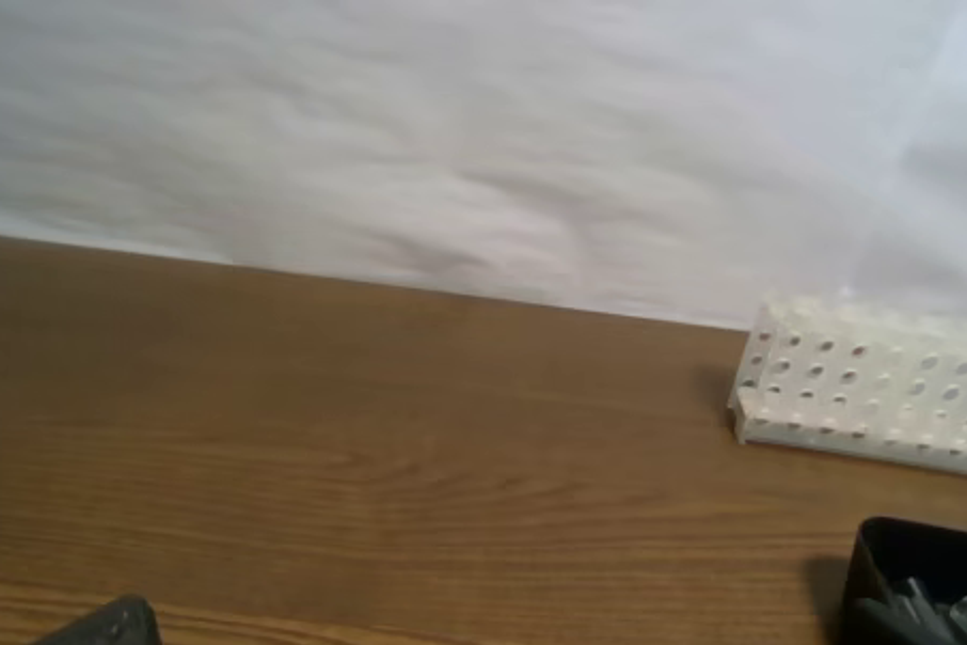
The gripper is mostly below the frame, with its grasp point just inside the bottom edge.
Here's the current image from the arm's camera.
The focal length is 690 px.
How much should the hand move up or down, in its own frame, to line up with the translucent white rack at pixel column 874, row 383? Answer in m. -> Move 0.126 m down.
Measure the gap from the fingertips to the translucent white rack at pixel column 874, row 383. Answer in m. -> Close to 0.437 m.
